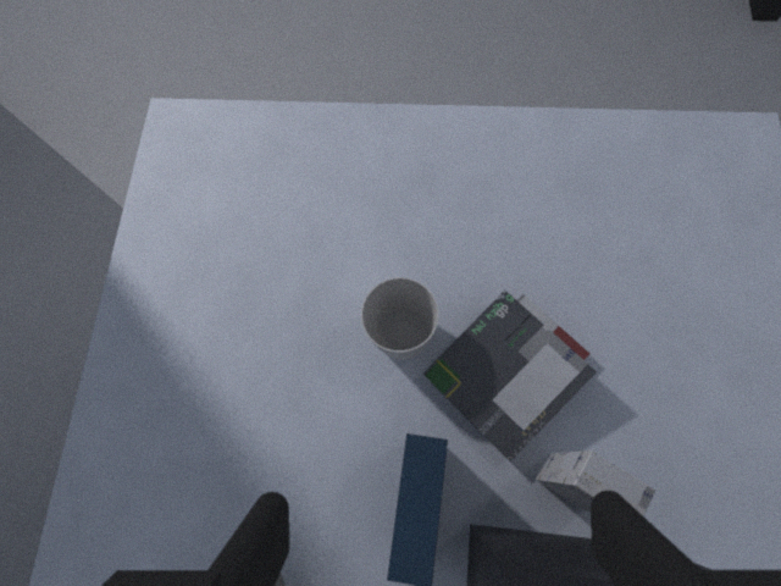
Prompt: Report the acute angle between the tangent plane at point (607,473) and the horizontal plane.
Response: 0 degrees.

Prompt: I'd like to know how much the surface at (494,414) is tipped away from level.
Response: 10 degrees.

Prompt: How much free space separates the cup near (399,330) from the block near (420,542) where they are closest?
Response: 6.0 cm.

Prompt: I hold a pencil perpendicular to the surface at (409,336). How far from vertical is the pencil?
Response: 0 degrees.

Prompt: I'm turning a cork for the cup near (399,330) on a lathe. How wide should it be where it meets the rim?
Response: 5.8 cm.

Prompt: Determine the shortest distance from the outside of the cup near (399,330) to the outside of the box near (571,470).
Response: 12.7 cm.

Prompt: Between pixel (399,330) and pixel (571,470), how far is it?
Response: 18.6 cm.

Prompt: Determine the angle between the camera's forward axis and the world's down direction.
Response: 18 degrees.

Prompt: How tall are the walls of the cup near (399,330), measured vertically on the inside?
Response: 6.4 cm.

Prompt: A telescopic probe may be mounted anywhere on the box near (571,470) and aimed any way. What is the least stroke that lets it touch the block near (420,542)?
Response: 7.6 cm.

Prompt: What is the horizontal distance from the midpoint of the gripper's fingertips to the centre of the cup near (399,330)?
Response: 12.9 cm.

